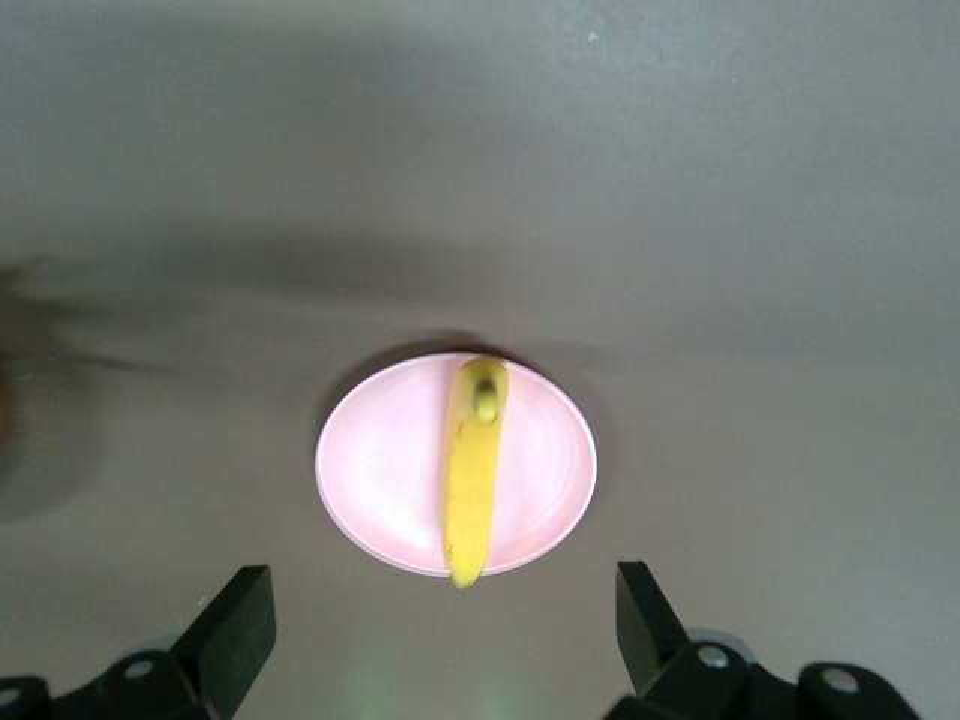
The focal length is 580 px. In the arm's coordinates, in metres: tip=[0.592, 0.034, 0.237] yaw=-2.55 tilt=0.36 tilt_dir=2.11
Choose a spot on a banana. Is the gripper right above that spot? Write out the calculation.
Banana: at (477, 389)
Going straight down, the gripper lands at: (468, 289)
Error right in the picture ≈ 0.006 m
Error up in the picture ≈ -0.040 m
Picture right, in the arm's axes = (cos(yaw), sin(yaw)) = (cos(-2.55), sin(-2.55)) = (-0.830, -0.558)
Picture up, in the arm's axes = (-sin(yaw), cos(yaw)) = (0.558, -0.830)
Move = error right · picture right + error up · picture up = 0.006 · (-0.830, -0.558) + (-0.040) · (0.558, -0.830) = (-0.027, 0.030) m
New position = tip + move = (0.592, 0.034) + (-0.027, 0.030) = (0.565, 0.064) m
Distance to move = √((-0.027)² + 0.030²) = 0.040 m
Lined up (within 0.02 m)? 0.040 ≥ 0.02, so no
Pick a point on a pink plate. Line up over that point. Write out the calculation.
Pink plate: at (381, 438)
Going straight down, the gripper lands at: (468, 289)
Error right in the picture ≈ -0.064 m
Error up in the picture ≈ -0.106 m
Picture right, in the arm's axes = (cos(yaw), sin(yaw)) = (cos(-2.55), sin(-2.55)) = (-0.830, -0.558)
Picture up, in the arm's axes = (-sin(yaw), cos(yaw)) = (0.558, -0.830)
Move = error right · picture right + error up · picture up = -0.064 · (-0.830, -0.558) + (-0.106) · (0.558, -0.830) = (-0.006, 0.124) m
New position = tip + move = (0.592, 0.034) + (-0.006, 0.124) = (0.586, 0.158) m
Distance to move = √((-0.006)² + 0.124²) = 0.124 m
Lined up already (within 0.02 m)? 0.124 ≥ 0.02, so no
